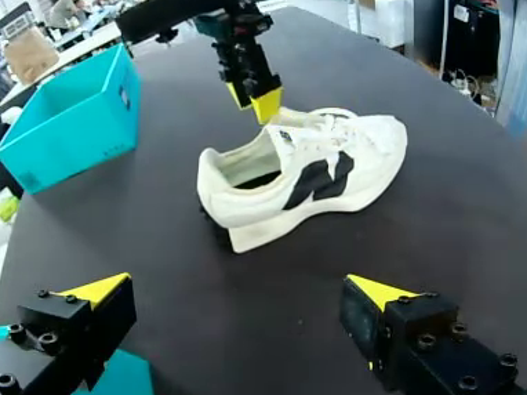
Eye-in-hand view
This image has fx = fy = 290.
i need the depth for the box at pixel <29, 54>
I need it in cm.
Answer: around 166.2 centimeters
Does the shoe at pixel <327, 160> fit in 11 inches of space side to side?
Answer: yes
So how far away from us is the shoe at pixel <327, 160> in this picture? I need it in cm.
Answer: around 30.6 centimeters
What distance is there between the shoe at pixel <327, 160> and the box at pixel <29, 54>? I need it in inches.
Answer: around 91.5 inches
